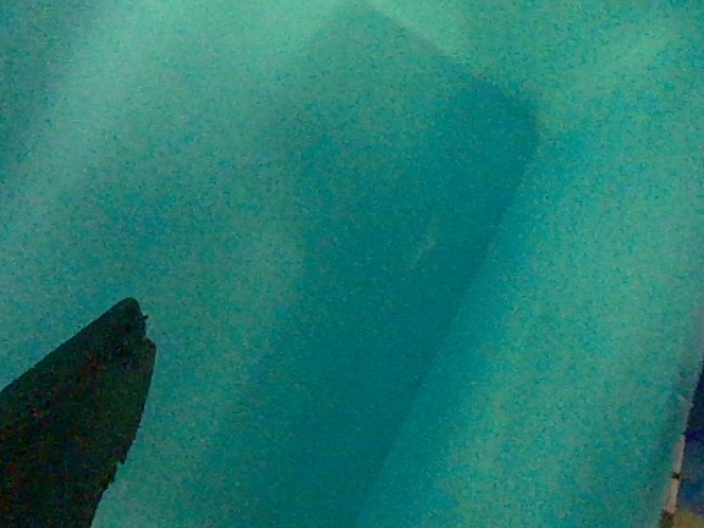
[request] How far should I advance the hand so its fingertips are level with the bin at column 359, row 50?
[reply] Still 13.3 cm.
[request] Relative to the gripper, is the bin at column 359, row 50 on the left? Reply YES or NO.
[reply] YES
